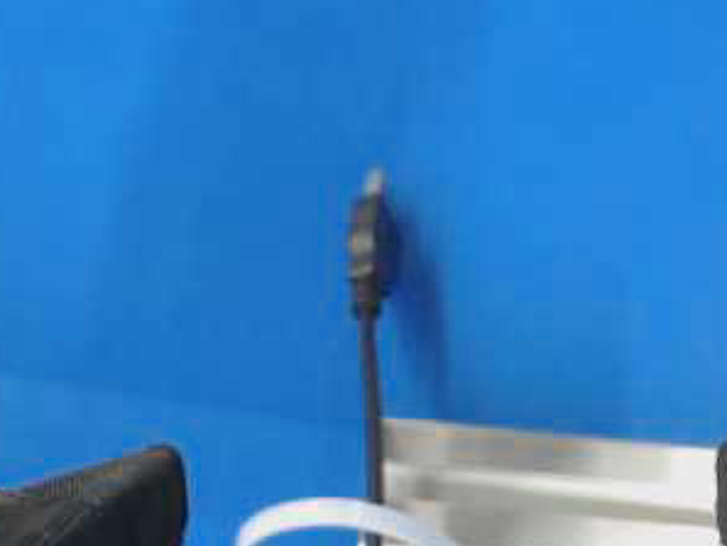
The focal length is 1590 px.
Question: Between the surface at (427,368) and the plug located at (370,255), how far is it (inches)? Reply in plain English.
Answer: Looks like 1.3 in.

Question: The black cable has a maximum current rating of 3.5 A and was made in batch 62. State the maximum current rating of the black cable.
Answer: 3.5 A

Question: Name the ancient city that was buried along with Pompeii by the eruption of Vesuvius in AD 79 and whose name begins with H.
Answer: Herculaneum

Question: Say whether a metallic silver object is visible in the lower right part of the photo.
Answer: Yes, it is.

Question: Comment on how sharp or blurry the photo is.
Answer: Blurry and low in detail

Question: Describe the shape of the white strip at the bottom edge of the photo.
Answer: It is a thin band curved into an arch.

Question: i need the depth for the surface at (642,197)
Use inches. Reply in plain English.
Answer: 15.5 in or so.

